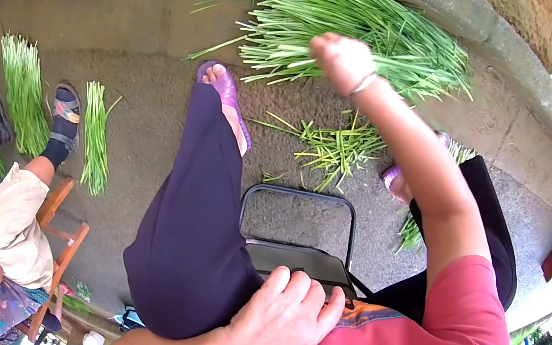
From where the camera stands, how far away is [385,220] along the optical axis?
750 millimetres

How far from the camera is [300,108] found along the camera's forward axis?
1.855ft

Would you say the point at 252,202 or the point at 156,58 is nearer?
the point at 156,58

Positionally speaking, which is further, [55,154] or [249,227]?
[249,227]

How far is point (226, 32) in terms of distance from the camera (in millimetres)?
468

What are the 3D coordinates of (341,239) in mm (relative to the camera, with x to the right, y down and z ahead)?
(218, 217, 799)

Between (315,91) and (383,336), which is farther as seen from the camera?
(315,91)

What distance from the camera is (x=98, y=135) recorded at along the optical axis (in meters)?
0.597

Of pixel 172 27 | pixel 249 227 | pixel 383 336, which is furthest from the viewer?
pixel 249 227

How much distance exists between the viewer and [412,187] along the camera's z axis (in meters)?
0.294

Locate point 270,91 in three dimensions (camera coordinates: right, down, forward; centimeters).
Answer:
(-1.0, -17.9, 54.8)

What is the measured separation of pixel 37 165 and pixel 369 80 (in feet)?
2.441

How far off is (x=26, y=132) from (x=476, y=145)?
4.784 ft

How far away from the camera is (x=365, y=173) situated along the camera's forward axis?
25.88 inches

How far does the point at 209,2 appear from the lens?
43.0 centimetres

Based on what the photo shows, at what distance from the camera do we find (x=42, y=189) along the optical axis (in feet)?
1.415

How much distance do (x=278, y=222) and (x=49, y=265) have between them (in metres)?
0.741

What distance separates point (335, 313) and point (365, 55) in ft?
1.030

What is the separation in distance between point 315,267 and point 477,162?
0.422 meters

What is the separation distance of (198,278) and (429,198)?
0.264 meters

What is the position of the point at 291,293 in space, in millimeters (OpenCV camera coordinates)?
(16, 106, 206)

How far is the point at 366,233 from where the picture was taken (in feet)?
2.564

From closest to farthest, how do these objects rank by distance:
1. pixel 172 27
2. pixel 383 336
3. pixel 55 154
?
pixel 383 336, pixel 172 27, pixel 55 154
